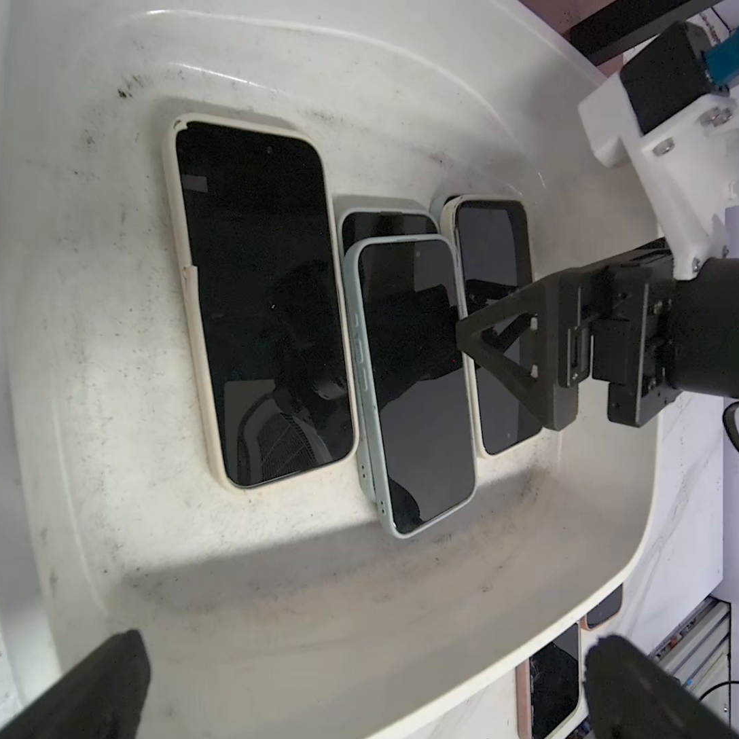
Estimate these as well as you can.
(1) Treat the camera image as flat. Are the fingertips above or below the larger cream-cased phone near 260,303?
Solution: Below.
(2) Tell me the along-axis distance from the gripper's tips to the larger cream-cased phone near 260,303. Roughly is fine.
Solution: ~14cm.
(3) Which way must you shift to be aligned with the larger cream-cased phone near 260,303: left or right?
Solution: Left.
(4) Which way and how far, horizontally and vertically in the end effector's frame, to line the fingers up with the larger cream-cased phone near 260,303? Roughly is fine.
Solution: 5cm to the left, 3cm up.
